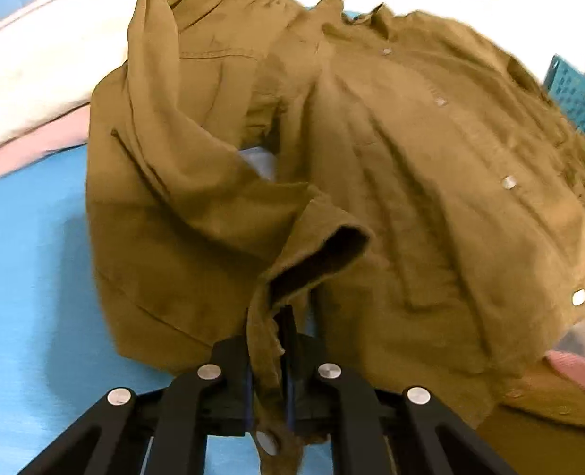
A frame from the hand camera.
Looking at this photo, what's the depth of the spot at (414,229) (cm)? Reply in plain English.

Roughly 17.2 cm from the viewpoint.

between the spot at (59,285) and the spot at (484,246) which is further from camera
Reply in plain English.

The spot at (484,246) is more distant.

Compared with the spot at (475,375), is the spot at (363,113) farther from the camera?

yes

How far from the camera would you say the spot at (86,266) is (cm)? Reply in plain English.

Estimated at 13.8 cm.

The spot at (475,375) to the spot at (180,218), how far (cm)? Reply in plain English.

Just about 18.6 cm.

